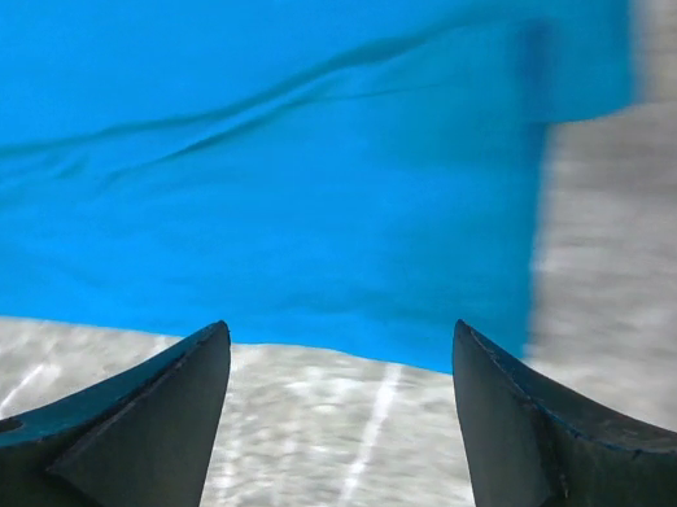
Prompt: Find the depth of the spot at pixel column 489, row 361.
Response: 0.107 m.

Prompt: Is it the spot at pixel column 344, row 319 or the spot at pixel column 632, row 236 that's farther from the camera?
Response: The spot at pixel column 344, row 319.

Prompt: How far away from the viewer does the spot at pixel column 356, row 191 sit?
Response: 0.220 m.

Prompt: Please report the distance between the lens and the spot at pixel column 571, row 353.
Response: 0.216 m.

Prompt: Quick one: depth of the spot at pixel column 119, row 58?
Response: 0.230 m.

Prompt: Give an estimate of the distance between the spot at pixel column 119, row 58 and the spot at pixel column 344, row 319.
Response: 0.155 m.

Prompt: Checking: how far is the spot at pixel column 288, row 183 from my camera right now?
Response: 0.228 m.

